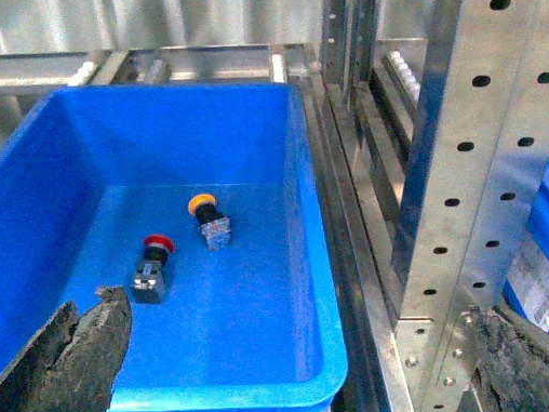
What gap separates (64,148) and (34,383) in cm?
60.2

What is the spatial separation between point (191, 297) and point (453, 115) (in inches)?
14.28

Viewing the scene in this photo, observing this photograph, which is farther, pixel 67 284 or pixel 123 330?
pixel 67 284

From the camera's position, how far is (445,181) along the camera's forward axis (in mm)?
327

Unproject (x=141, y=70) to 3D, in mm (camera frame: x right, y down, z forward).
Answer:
(-314, -317, 1013)

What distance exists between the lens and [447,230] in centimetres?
35.6

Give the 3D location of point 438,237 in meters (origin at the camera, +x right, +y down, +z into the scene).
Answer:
(0.136, 0.026, 0.360)

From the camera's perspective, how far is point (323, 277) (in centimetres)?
32.1

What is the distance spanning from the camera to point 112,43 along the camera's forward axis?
1016mm

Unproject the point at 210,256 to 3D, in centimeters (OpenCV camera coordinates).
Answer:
(-8.6, 6.8, 57.5)

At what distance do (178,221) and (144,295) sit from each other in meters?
0.150

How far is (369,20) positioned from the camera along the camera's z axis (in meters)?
0.909

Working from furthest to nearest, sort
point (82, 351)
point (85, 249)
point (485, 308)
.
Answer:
point (85, 249) → point (485, 308) → point (82, 351)

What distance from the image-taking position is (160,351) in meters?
0.464

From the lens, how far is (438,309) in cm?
41.5

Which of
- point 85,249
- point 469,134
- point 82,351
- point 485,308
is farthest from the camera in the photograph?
point 85,249

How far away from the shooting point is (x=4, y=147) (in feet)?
1.579

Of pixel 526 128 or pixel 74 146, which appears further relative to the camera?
pixel 74 146

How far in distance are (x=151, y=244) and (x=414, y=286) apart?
1.079ft

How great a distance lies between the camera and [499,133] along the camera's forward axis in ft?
1.000

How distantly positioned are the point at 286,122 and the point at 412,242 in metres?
0.333

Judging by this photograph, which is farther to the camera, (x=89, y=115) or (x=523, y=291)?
(x=89, y=115)
